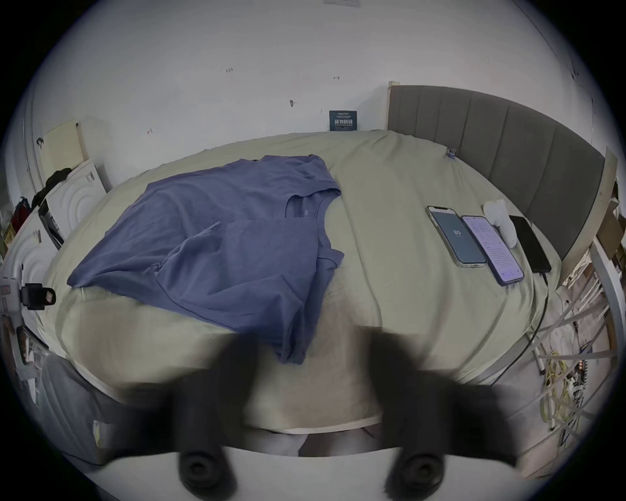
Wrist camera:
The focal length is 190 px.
farther one between the point at column 270, row 212 and the point at column 158, row 206: point at column 158, row 206
greater camera distance (the point at column 384, row 177, the point at column 442, row 307): point at column 384, row 177
greater camera distance (the point at column 211, row 120, the point at column 443, row 293): point at column 211, row 120
the point at column 221, row 159 depth (millimetres): 614
